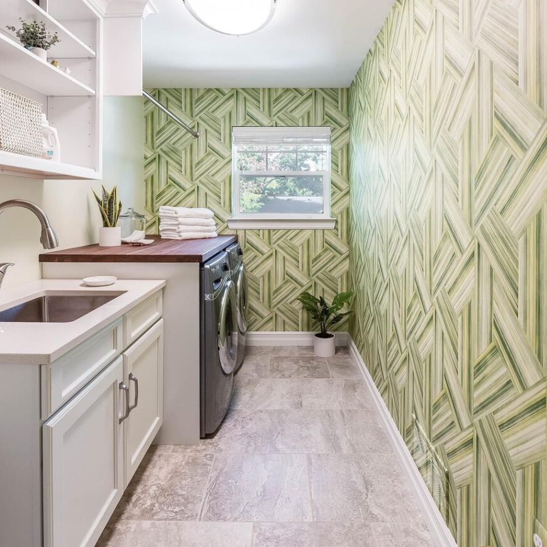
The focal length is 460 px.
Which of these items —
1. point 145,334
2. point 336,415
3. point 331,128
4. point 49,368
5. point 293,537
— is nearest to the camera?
point 49,368

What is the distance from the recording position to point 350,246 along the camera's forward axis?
4.08 m

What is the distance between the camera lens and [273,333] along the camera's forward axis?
417cm

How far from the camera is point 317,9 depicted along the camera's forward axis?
2.46 meters

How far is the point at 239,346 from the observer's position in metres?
3.18

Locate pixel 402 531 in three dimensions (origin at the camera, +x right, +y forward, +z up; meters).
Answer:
(0.47, 1.69, -0.94)

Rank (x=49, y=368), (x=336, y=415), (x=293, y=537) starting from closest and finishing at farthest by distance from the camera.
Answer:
(x=49, y=368)
(x=293, y=537)
(x=336, y=415)

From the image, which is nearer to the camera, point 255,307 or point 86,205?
point 86,205

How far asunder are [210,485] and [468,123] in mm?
1713

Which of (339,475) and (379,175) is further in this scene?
(379,175)

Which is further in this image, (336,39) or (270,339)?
(270,339)

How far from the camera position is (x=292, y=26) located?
105 inches

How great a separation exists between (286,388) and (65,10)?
2.49 meters

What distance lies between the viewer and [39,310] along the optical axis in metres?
1.91

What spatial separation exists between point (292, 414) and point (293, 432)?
22 centimetres

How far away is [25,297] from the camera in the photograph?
1812 millimetres

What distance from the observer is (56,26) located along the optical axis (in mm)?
1809

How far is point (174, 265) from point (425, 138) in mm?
1280

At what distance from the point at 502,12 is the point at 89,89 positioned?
1.73m

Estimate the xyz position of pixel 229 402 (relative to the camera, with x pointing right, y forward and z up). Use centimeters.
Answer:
(-26, 271, -76)

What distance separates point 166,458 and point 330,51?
8.87 feet

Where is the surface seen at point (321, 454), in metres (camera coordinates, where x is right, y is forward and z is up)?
(0.23, 2.23, -0.88)

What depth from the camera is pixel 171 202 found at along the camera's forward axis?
4090 millimetres
